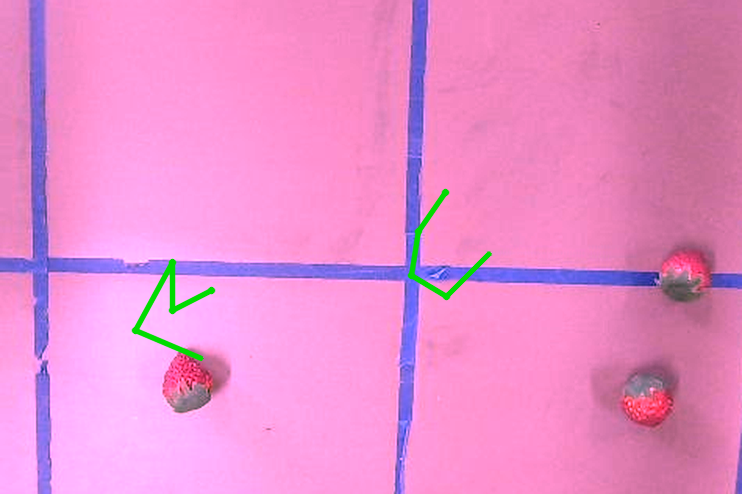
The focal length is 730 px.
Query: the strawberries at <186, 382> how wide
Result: ~0.033 metres
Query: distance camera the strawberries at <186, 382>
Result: ~0.455 metres
